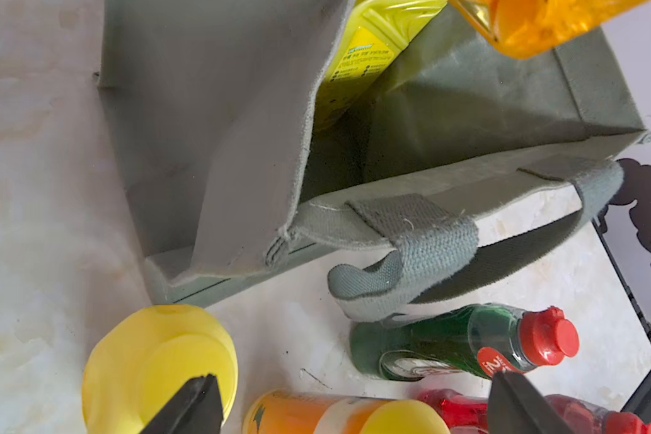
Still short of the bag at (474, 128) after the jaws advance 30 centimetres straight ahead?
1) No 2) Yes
1)
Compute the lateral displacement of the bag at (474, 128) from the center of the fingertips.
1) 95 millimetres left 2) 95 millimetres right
2)
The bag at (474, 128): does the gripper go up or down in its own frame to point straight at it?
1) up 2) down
2)
